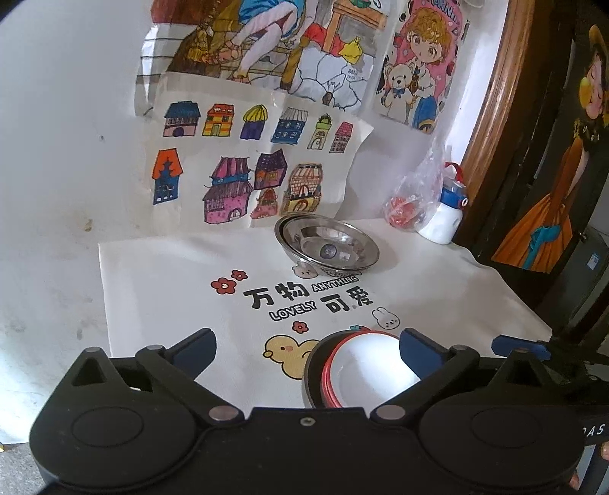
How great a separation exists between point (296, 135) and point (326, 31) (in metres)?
0.182

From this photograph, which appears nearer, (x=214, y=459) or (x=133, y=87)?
(x=214, y=459)

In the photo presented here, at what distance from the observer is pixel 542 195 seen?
30.09 inches

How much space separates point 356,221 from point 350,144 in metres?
0.176

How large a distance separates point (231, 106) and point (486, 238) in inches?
34.70

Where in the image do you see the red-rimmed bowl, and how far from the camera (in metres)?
(371, 371), 0.238 metres

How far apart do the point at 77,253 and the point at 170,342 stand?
22.3 centimetres

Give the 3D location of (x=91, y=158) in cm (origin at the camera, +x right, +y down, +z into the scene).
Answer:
(-26.7, -12.8, 26.0)

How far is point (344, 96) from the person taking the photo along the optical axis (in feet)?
1.374

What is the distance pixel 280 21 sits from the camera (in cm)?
28.0

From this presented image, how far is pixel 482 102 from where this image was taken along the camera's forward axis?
0.547 metres

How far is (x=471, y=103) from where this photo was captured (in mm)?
577

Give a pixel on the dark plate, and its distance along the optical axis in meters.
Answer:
[313, 371], 0.217 meters

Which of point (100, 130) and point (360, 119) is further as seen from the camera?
point (360, 119)

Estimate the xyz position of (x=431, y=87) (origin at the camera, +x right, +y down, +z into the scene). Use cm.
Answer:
(28.5, -39.8, 51.1)

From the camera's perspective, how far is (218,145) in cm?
35.9

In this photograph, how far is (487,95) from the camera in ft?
1.741

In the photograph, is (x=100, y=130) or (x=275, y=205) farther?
(x=275, y=205)

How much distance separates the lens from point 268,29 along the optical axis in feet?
0.925
